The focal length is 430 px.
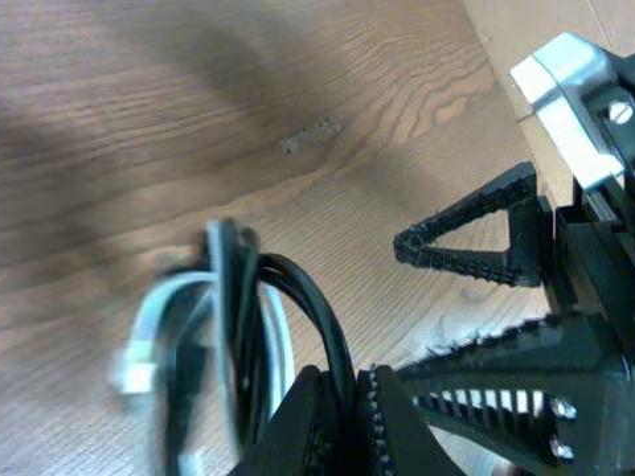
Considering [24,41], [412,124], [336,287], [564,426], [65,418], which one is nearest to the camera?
[564,426]

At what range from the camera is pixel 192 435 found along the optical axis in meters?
0.26

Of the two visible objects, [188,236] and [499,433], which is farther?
[188,236]

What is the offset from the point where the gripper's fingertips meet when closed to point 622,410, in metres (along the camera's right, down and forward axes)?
(0.079, 0.014, 0.018)

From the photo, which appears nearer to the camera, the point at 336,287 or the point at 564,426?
the point at 564,426

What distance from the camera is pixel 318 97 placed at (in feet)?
1.36

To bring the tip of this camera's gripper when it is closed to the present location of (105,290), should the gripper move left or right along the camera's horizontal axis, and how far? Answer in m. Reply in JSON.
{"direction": "left", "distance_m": 0.127}

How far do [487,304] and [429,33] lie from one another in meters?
0.39

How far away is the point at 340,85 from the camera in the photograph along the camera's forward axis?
1.448 ft

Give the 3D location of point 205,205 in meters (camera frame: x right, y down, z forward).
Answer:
(-0.078, -0.023, 0.308)

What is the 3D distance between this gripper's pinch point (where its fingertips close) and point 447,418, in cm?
7.0

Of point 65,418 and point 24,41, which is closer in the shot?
point 65,418

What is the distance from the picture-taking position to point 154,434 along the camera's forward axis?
24.9 cm

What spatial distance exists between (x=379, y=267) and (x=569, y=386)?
29.1 cm

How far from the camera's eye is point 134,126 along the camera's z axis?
0.953 feet

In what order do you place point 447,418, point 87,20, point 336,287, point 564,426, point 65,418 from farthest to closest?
1. point 336,287
2. point 87,20
3. point 65,418
4. point 447,418
5. point 564,426

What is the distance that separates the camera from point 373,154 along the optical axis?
0.45 metres

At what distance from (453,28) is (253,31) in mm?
418

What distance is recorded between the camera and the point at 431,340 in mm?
428

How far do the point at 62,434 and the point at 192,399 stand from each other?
0.222 ft

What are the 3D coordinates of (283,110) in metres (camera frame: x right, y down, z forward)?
(-0.029, -0.112, 0.380)

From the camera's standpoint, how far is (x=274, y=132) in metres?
0.37

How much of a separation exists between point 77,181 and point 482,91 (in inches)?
24.09

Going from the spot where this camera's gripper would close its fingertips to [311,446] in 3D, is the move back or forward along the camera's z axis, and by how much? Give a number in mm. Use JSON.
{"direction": "back", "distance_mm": 27}

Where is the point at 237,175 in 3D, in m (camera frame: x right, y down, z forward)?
(-0.060, -0.048, 0.332)

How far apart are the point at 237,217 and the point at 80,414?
154mm

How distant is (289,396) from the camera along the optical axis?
0.08 meters
